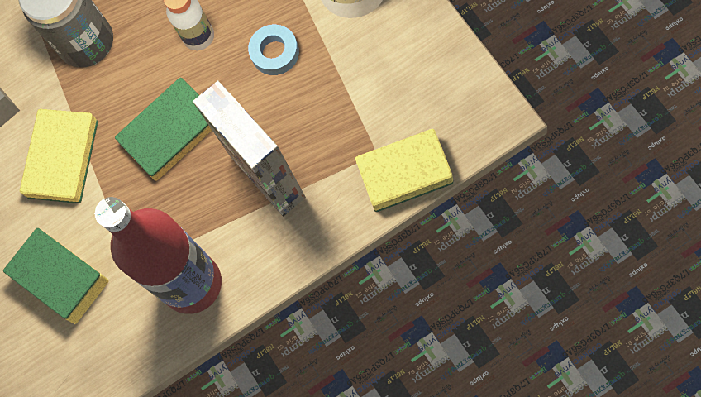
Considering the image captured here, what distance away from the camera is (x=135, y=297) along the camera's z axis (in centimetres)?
139.8

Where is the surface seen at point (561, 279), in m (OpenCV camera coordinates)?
(0.407, 0.157, 2.237)

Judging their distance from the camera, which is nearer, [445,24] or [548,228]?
[445,24]

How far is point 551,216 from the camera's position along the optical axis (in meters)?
2.277

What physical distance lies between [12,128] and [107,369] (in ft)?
1.126

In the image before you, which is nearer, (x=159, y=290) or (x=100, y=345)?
(x=159, y=290)

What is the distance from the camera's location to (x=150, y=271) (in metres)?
1.200

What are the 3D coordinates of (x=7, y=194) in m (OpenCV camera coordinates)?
(-0.432, -0.005, 1.460)

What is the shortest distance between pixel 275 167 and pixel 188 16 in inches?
10.11

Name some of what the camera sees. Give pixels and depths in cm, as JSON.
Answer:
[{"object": "sponge", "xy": [59, 155], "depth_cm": 143.7}]

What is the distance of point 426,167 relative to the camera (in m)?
1.368

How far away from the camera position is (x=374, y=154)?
1381 mm

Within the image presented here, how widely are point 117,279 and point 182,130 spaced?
0.648ft

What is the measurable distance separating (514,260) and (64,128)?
1.078 m

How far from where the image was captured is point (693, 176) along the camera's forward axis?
2264mm

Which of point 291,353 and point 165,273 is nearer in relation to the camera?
point 165,273

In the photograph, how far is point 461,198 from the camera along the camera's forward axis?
2.311m

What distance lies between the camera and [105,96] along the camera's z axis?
1.482 m
